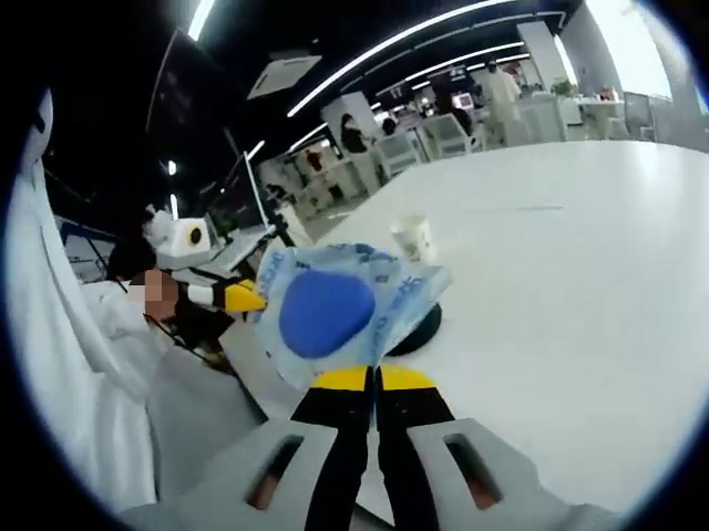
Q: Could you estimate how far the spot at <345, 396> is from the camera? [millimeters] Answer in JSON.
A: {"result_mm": 76}
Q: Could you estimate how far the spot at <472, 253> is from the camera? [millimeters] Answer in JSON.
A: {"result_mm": 390}
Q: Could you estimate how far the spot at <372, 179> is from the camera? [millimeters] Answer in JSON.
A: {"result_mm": 3641}
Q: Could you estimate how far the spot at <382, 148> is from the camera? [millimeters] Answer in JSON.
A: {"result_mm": 2908}
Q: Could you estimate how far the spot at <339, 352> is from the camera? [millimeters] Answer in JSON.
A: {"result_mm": 155}
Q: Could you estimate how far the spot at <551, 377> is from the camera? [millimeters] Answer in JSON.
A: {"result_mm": 160}
